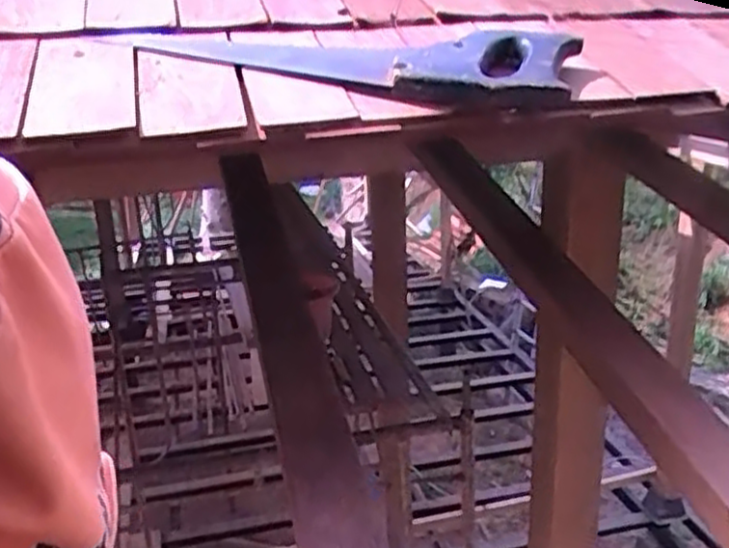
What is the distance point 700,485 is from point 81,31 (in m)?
0.727

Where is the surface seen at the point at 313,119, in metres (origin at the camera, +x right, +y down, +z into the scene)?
(-0.039, -0.120, 0.575)

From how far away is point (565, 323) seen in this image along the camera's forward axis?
0.923 m

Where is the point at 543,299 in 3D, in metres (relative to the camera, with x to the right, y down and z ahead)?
(0.243, 0.035, 1.009)

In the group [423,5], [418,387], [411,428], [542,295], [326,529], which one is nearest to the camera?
[326,529]

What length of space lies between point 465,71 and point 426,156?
700 millimetres

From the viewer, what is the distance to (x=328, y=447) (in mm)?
744

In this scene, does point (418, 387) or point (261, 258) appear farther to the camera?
point (418, 387)

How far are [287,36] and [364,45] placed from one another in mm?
75

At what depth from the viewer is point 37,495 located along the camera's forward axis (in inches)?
7.88

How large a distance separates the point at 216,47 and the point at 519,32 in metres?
0.271

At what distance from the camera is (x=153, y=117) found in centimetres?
56.3

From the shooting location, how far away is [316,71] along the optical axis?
62.9 cm

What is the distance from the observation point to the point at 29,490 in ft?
0.652

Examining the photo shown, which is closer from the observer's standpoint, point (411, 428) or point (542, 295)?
point (542, 295)

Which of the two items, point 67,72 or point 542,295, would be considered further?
point 542,295

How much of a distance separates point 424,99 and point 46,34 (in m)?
0.352

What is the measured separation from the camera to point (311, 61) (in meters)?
0.645

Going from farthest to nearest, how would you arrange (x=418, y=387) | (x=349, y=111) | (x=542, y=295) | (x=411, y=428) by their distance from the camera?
1. (x=418, y=387)
2. (x=411, y=428)
3. (x=542, y=295)
4. (x=349, y=111)

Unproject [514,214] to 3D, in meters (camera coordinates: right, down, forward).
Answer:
(0.230, -0.091, 1.139)

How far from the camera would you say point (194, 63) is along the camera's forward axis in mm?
635

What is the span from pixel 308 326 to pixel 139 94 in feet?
1.395

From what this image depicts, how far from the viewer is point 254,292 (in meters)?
0.986
